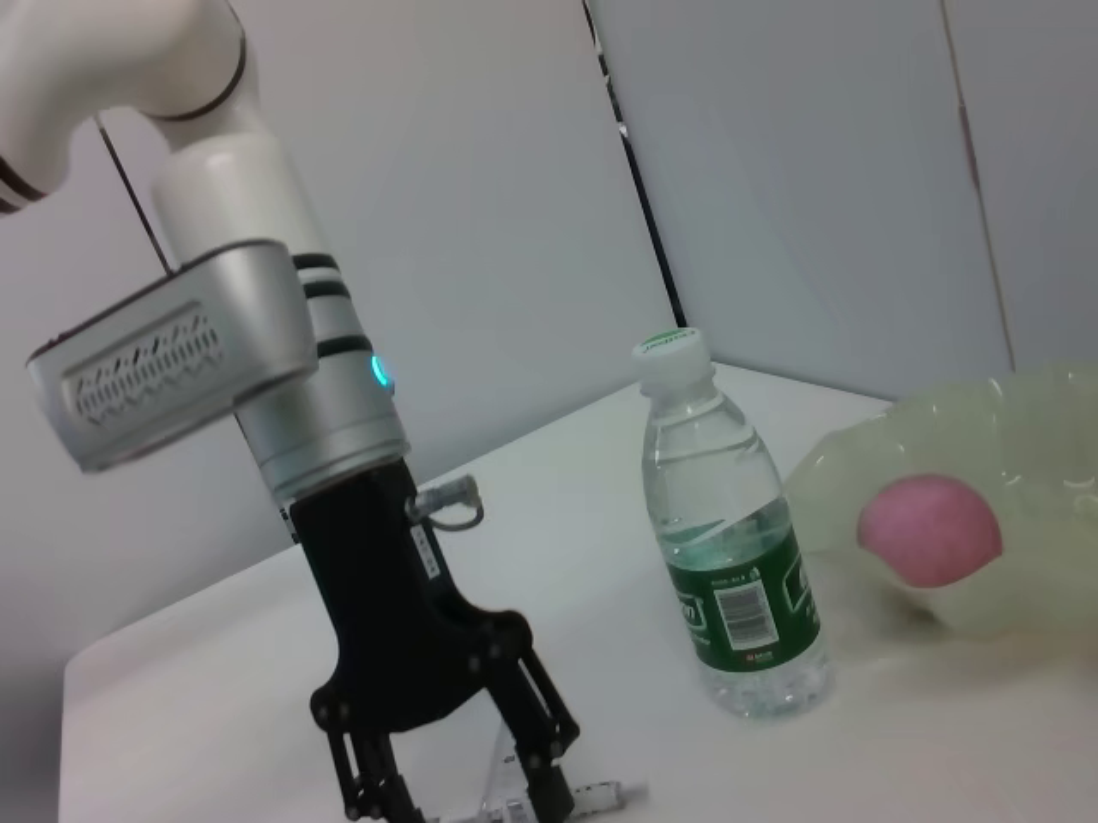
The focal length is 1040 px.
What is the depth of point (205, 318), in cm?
33.8
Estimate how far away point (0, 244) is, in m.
0.786
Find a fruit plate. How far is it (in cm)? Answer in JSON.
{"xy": [1030, 446], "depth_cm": 57.9}
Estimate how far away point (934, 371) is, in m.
0.704
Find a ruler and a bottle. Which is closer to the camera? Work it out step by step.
Ruler: at (505, 779), depth ≈ 49.6 cm
Bottle: at (729, 549), depth ≈ 44.3 cm
Compare the depths: 44.3 < 49.6
Closer to the camera: bottle
